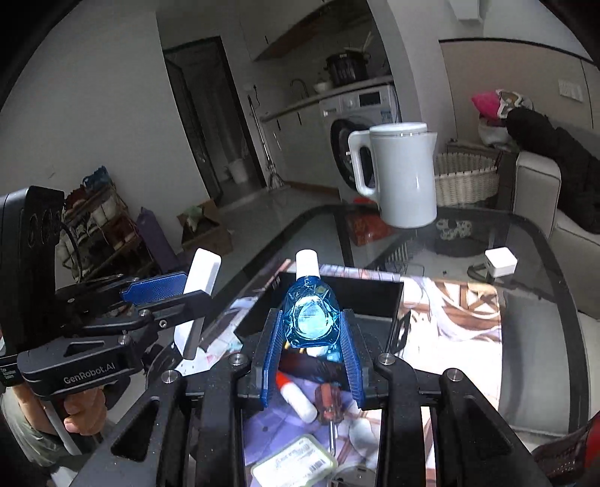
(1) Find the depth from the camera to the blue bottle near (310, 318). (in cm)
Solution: 11.5 cm
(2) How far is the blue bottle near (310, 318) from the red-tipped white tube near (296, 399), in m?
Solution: 0.162 m
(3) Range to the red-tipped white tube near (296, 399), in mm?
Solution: 219 mm
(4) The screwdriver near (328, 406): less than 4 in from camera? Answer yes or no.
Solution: no
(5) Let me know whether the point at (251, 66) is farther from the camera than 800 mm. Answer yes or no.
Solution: yes
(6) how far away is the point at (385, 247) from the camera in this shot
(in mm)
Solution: 1182 mm
